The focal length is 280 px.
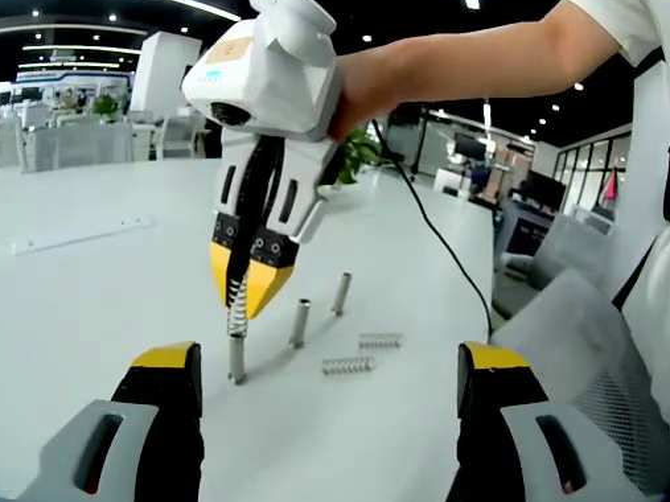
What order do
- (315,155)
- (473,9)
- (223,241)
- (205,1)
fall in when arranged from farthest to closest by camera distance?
(205,1), (473,9), (223,241), (315,155)

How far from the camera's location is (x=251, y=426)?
0.609 feet

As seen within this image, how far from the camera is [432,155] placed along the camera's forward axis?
5.402 m

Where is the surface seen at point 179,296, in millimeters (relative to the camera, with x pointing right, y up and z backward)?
(-187, -58, -300)

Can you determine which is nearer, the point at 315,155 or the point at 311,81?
the point at 311,81

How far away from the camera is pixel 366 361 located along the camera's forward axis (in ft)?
0.941

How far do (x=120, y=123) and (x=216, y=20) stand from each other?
4.619 m

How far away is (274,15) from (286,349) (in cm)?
28.1

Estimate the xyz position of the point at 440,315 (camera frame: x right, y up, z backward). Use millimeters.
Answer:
(163, -101, -406)

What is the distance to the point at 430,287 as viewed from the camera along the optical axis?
48.4cm

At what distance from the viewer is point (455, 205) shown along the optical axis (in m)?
1.437

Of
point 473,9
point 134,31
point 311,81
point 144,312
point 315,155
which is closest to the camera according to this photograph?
point 311,81

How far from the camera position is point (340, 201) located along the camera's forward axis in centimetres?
89.8

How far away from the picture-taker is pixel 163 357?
84mm

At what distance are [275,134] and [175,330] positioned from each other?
22.6 centimetres

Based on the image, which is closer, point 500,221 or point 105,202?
point 105,202

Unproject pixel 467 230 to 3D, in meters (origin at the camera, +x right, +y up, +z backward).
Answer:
(0.495, 0.070, -0.968)

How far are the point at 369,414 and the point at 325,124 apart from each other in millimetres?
236

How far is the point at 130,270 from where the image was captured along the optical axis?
1.012 ft

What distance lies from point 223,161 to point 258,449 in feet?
0.697

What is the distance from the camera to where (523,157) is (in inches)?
187.76

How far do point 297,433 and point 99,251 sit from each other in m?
0.377

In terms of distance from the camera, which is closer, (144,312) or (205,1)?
(144,312)
